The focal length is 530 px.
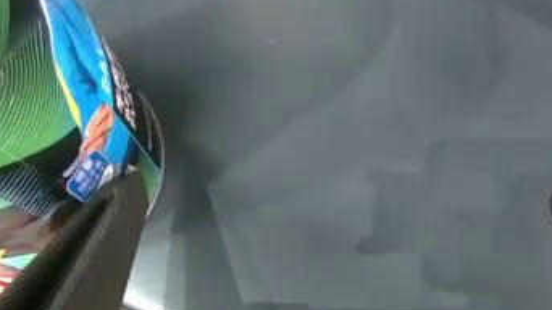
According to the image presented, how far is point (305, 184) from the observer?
15.5 centimetres

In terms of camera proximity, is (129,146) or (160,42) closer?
(129,146)

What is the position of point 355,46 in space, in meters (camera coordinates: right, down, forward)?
(0.025, -0.034, 0.171)

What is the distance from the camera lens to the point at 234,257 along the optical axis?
0.147 meters

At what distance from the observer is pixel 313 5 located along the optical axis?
0.176 m

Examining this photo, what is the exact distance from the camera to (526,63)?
17.0cm

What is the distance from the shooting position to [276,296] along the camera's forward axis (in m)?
0.143

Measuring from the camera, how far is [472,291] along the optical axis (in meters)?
0.143

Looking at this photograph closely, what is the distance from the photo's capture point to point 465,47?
172 millimetres

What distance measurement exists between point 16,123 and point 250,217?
0.252 ft

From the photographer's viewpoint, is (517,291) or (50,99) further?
(517,291)

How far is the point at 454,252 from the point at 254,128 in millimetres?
69

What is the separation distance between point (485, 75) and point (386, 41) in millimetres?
33

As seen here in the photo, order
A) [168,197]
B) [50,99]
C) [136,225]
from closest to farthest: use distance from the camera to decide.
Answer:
[50,99] < [136,225] < [168,197]

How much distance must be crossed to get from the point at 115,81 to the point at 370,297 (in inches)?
3.34

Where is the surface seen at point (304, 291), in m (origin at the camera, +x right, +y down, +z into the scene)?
(0.008, 0.037, 0.143)

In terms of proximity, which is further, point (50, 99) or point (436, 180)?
point (436, 180)

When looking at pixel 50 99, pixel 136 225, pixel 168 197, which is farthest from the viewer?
pixel 168 197

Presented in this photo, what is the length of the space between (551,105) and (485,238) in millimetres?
50

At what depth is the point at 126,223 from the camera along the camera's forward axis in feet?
0.380

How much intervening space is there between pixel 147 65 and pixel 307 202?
66 mm

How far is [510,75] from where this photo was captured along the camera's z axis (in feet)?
0.553

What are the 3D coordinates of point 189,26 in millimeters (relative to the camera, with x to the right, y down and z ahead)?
(-27, -40, 174)
